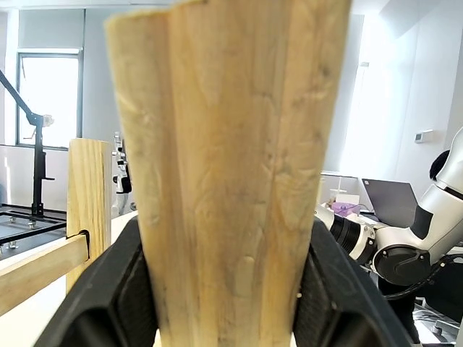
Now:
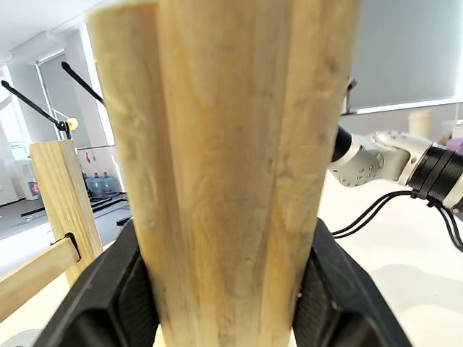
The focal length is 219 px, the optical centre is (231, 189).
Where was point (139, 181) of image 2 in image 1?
moved
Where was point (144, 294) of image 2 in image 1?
on the gripper
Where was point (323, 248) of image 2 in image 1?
on the gripper
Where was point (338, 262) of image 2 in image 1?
on the gripper
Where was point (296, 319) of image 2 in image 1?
on the gripper
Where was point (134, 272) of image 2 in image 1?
on the gripper
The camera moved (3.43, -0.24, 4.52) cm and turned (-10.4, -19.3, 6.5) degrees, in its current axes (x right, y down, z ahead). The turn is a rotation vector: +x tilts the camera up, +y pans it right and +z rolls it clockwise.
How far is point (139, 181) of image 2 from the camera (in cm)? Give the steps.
In image 1: it moved, so can't triangulate
Estimated depth ~ 5.4 cm
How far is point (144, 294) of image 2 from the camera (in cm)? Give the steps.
In image 1: it moves with the camera, so can't triangulate
Estimated depth ~ 6.2 cm
